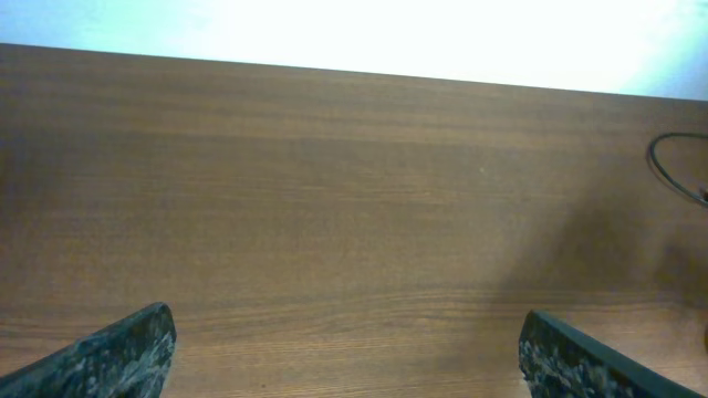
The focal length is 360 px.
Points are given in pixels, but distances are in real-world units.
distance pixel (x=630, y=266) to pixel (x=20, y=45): 96 centimeters
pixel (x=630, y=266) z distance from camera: 53 centimeters
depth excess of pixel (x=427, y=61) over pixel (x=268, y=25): 8 centimeters
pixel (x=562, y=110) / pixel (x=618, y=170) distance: 15 centimeters
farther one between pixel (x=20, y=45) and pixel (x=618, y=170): pixel (x=618, y=170)
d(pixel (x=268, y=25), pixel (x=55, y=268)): 42 centimeters
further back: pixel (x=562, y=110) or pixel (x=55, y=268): pixel (x=562, y=110)
